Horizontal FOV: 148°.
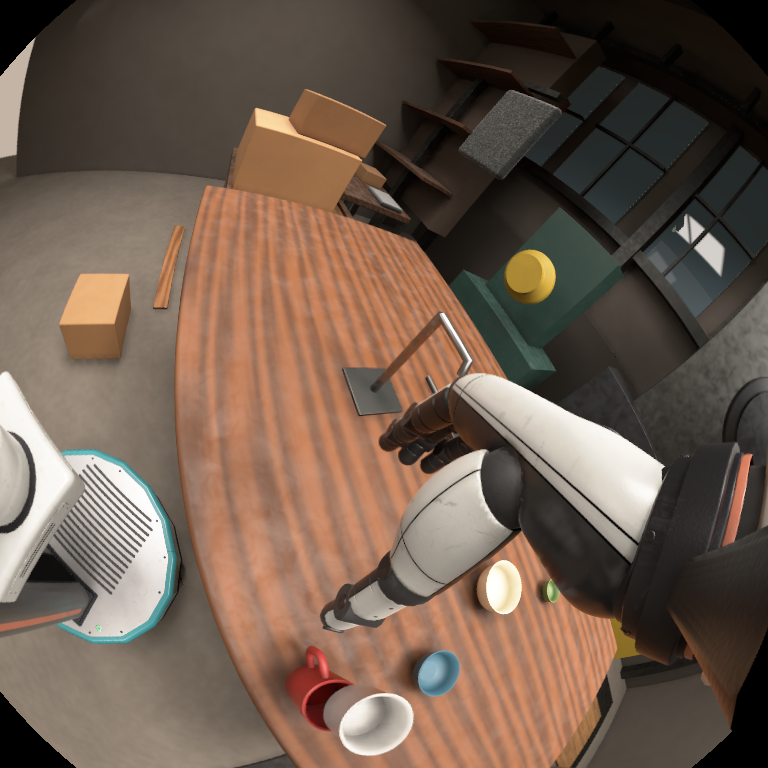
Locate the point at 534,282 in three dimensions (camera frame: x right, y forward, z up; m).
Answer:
(0.844, 1.451, 0.570)

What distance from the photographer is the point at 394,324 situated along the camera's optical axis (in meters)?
0.802

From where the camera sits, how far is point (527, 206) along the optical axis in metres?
2.731

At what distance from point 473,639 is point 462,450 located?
17.63 inches

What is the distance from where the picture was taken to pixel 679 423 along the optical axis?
1.103 metres

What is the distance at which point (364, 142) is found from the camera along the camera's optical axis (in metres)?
1.118

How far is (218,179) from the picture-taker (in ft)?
7.723

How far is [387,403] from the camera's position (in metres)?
0.605

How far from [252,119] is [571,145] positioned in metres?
3.318

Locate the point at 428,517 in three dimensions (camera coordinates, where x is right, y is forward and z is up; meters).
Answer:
(0.016, 0.100, -0.049)

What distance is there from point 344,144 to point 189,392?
1.371 m

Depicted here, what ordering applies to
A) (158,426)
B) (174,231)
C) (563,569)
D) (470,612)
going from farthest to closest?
1. (174,231)
2. (158,426)
3. (470,612)
4. (563,569)

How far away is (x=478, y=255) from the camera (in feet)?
10.617

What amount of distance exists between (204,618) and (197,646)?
12.7 cm

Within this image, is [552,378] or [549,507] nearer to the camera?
[549,507]

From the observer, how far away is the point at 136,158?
1.623 m

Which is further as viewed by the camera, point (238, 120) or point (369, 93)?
point (369, 93)

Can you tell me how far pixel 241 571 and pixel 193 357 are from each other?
0.345m

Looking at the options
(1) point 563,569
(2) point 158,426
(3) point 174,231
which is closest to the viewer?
(1) point 563,569

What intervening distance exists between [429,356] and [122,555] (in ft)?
3.610

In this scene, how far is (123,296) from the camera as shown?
0.970 m

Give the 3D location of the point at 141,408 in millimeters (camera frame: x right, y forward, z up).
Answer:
(-1073, 1003, -108)

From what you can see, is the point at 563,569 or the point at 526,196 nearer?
the point at 563,569
